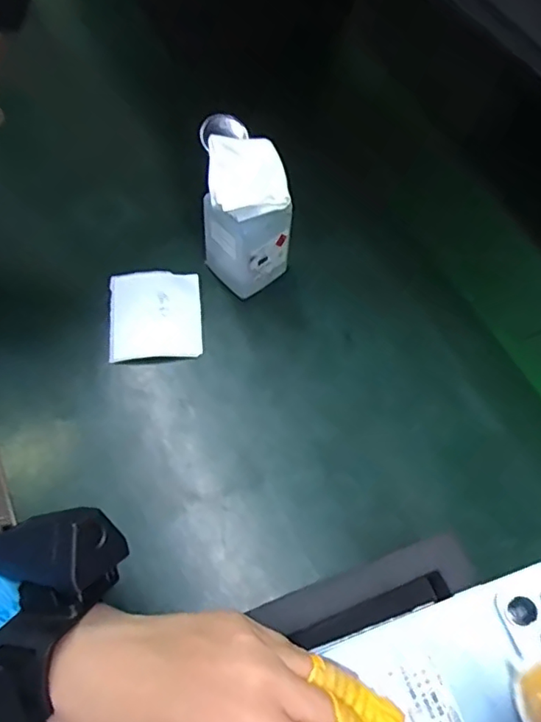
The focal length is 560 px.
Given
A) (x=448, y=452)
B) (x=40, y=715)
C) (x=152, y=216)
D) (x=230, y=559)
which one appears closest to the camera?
(x=40, y=715)

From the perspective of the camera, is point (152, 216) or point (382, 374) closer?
point (382, 374)

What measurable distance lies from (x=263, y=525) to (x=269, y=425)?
2.92 inches

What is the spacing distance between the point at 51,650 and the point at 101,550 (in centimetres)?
4.5

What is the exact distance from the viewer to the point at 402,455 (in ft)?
1.362

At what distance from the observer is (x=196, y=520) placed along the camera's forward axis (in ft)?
1.229

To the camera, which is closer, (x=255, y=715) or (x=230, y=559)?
(x=255, y=715)

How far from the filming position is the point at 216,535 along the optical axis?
0.371 m

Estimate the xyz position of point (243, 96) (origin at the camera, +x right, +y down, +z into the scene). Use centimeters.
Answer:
(-3.0, -29.1, 63.5)

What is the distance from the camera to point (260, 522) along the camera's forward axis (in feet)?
1.250

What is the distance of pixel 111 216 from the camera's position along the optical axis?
0.526m

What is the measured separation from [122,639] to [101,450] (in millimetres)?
169

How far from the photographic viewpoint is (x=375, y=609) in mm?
302

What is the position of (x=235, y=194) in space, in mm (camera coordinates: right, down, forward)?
(-24, -111, 381)

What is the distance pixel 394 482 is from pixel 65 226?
348 millimetres

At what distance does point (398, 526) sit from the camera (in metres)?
0.388

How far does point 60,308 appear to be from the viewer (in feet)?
1.757

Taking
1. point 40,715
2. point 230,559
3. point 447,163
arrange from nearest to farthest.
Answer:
1. point 40,715
2. point 230,559
3. point 447,163

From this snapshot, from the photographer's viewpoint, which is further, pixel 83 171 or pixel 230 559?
pixel 83 171

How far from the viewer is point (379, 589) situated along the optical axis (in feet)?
0.990

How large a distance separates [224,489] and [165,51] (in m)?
0.399

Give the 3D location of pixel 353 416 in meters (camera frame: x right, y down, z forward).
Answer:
(0.063, 0.043, 0.425)

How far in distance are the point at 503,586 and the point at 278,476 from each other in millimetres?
162
